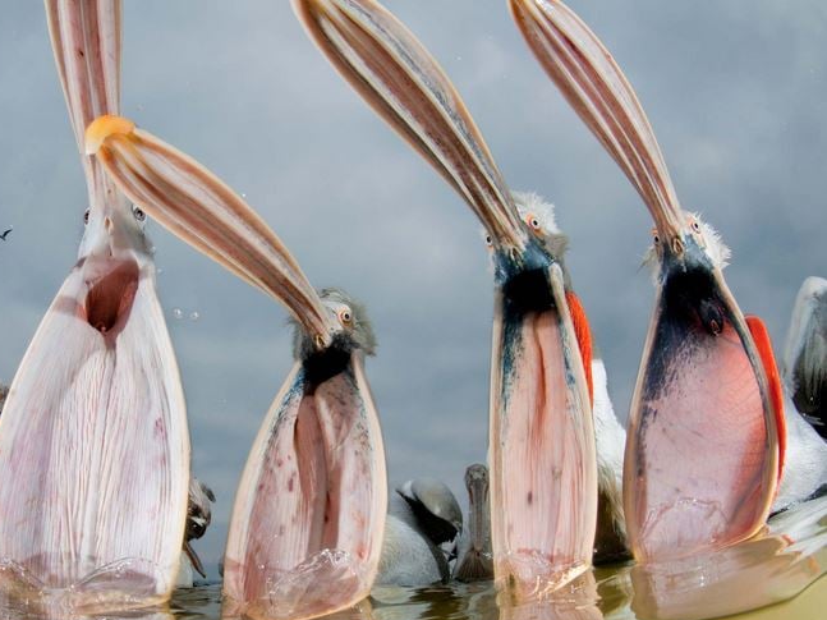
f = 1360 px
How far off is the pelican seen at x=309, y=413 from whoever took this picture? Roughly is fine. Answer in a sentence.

Looking through the camera, the pelican seen at x=309, y=413 is about 69 inches away.

